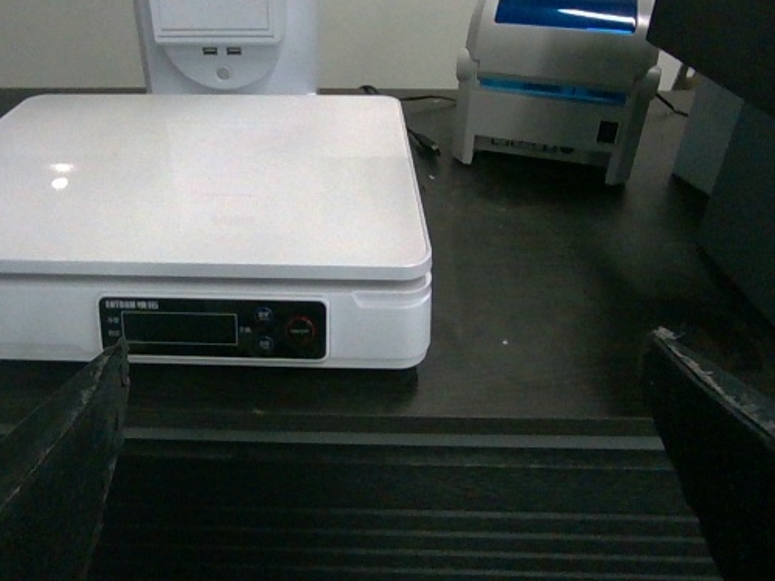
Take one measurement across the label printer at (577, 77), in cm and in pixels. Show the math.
True span ≈ 18.3 cm
Opposite edges: (459, 60), (657, 90)
Span in the image = √((657 - 459)² + (90 - 60)²) = 200 px
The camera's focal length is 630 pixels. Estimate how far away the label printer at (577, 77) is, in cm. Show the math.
Depth = focal length × true span / span in the image = 630 × 18.3 / 200 = 57.6 cm
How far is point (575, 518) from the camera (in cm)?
40.8
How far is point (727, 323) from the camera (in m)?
0.44
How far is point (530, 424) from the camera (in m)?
0.37
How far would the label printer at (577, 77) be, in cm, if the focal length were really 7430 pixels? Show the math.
Depth = focal length × true span / span in the image = 7430 × 18.3 / 200 = 679.8 cm
